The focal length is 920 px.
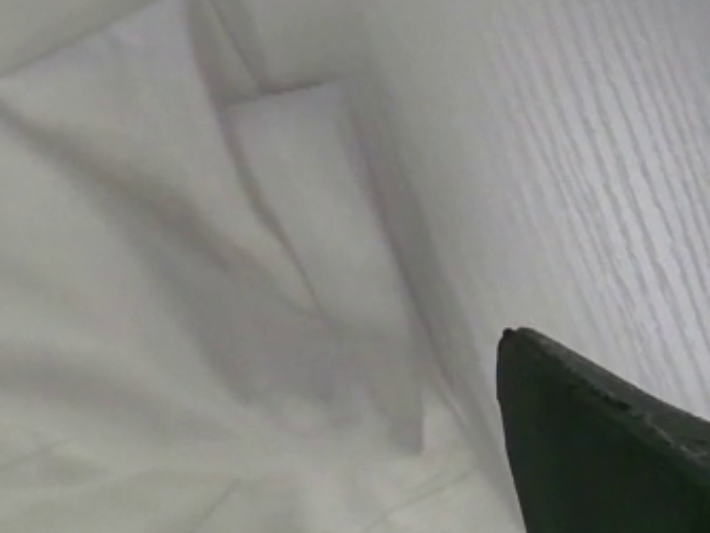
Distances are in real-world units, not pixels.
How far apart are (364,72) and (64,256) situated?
0.10 m

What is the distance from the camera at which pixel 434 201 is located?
24.5 centimetres

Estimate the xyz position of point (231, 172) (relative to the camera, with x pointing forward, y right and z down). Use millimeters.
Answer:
(246, -34, -26)

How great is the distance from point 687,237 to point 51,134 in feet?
0.56

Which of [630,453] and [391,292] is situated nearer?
[630,453]

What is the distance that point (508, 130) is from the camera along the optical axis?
9.48 inches

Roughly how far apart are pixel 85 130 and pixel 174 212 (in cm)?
3.4

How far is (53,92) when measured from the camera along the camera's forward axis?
0.802ft

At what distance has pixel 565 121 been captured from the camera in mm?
240

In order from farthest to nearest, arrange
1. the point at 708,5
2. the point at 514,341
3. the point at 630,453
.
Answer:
1. the point at 708,5
2. the point at 514,341
3. the point at 630,453

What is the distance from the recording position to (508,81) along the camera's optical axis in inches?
9.40

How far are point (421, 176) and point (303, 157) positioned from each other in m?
0.03

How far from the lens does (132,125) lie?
24.5cm

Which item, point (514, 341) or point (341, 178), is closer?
point (514, 341)

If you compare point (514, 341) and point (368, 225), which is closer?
point (514, 341)

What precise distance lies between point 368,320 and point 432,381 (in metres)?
0.02

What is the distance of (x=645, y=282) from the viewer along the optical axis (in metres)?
0.24

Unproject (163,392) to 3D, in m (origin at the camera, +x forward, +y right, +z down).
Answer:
(0.256, -0.055, 0.035)

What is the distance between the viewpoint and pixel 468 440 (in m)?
0.25

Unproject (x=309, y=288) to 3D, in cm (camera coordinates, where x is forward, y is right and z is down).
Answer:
(25.0, -1.3, 0.6)

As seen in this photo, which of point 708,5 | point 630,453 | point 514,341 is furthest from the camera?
point 708,5

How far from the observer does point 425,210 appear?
245 millimetres

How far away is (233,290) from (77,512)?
0.268 feet
